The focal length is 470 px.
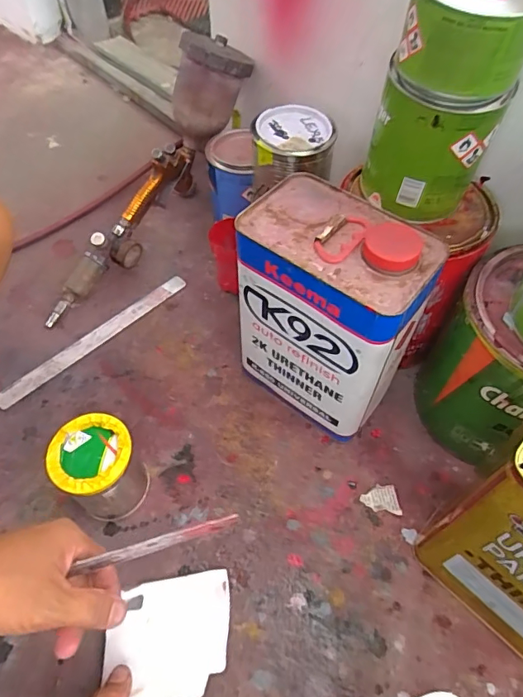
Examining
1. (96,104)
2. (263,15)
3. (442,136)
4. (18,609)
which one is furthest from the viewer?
(96,104)

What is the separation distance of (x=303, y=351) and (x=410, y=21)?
291mm

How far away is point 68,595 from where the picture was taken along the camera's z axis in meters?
0.350

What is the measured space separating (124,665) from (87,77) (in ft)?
3.754

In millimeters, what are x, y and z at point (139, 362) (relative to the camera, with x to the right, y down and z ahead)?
(-160, 17, 623)

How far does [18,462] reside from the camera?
21.81 inches

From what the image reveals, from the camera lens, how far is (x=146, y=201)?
690 mm

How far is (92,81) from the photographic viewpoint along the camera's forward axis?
3.465 feet

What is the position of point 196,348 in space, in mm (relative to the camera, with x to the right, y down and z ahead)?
(-87, -1, 635)

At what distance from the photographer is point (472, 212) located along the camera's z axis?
49.5cm

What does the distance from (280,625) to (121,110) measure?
1003 millimetres

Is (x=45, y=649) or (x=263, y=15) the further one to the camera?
(x=263, y=15)

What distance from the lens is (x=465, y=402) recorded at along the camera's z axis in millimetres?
487

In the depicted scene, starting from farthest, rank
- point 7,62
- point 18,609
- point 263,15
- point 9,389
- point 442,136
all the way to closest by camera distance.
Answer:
1. point 7,62
2. point 263,15
3. point 9,389
4. point 442,136
5. point 18,609

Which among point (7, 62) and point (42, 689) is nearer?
point (42, 689)

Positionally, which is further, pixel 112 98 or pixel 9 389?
pixel 112 98

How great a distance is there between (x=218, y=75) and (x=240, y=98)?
9.5 centimetres

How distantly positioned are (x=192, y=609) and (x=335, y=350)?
0.276 meters

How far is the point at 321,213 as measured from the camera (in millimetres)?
421

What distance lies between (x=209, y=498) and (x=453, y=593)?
262 mm

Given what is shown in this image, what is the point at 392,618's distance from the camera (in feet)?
1.553

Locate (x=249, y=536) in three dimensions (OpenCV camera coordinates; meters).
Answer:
(-0.013, 0.194, 0.508)

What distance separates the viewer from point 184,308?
26.46 inches
